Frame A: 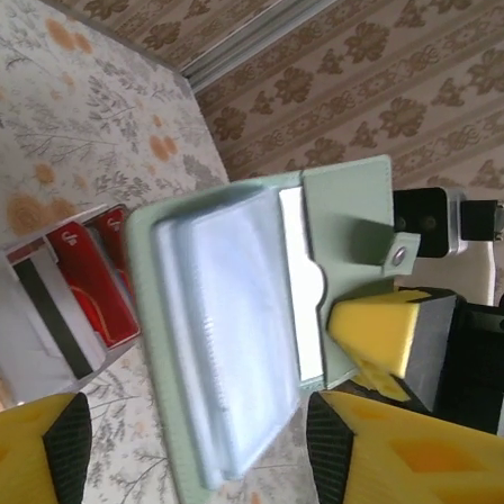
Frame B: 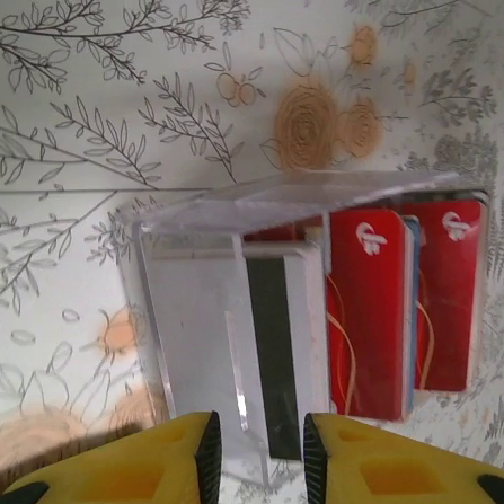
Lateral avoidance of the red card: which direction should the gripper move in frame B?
Left

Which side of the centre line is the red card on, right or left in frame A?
Left

